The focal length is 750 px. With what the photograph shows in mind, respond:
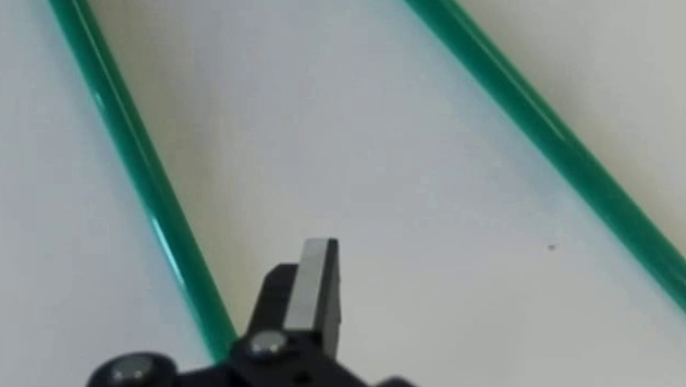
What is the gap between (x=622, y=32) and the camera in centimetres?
18.2

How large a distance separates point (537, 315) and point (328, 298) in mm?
87

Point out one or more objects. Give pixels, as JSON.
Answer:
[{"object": "green plastic hanger", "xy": [517, 94]}]

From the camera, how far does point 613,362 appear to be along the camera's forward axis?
201mm

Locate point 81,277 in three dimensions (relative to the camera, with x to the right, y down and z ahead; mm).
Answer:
(-70, 22, 206)

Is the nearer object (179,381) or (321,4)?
(179,381)

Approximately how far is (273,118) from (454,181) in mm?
50

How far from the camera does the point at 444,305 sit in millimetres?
201

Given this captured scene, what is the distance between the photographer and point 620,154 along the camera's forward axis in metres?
0.189

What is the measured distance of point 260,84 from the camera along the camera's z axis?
19.1 cm

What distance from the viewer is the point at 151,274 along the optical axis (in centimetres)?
20.5

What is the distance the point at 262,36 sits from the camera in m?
0.189

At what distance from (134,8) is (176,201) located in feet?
0.165

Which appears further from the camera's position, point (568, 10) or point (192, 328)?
point (192, 328)

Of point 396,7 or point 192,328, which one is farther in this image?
point 192,328

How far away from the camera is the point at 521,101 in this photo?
0.188 m

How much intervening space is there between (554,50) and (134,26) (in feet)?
0.348

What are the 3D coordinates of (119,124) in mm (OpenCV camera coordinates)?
(-57, -18, 194)
